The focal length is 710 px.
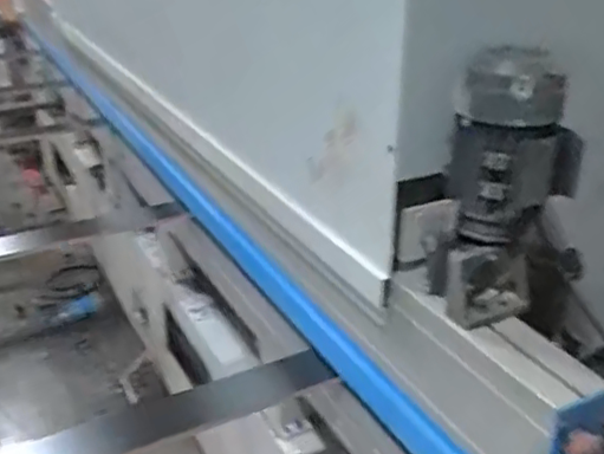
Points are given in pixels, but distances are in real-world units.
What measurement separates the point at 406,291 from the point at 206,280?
1236mm

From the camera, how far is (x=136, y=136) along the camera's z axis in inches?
109.94

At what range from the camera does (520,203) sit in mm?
796

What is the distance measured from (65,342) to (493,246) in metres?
2.33

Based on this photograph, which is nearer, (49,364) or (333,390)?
(333,390)

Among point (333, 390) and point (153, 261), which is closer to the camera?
point (333, 390)

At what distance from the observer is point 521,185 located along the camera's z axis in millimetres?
780

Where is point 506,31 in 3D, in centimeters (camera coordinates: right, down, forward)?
(25.4, -24.3, 87.8)

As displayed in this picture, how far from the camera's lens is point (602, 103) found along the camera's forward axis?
102.9cm

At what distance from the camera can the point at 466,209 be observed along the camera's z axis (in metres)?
0.81

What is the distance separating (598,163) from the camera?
1.08 metres

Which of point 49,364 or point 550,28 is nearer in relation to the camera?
point 550,28

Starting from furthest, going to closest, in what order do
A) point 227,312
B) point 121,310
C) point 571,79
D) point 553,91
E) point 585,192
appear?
point 121,310
point 227,312
point 585,192
point 571,79
point 553,91

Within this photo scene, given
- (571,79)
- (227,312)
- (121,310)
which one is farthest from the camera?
(121,310)

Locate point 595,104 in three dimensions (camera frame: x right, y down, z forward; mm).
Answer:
(427, -178, 1027)

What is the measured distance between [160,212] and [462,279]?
44.52 inches

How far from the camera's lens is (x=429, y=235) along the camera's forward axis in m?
0.92

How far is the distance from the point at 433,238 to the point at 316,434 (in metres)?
0.72

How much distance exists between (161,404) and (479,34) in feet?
2.28

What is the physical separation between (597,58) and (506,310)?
39.1cm

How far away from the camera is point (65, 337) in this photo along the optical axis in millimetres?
2802

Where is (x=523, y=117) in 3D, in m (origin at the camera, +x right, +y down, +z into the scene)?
(0.231, -0.114, 0.738)

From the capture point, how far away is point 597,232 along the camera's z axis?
115.5 cm
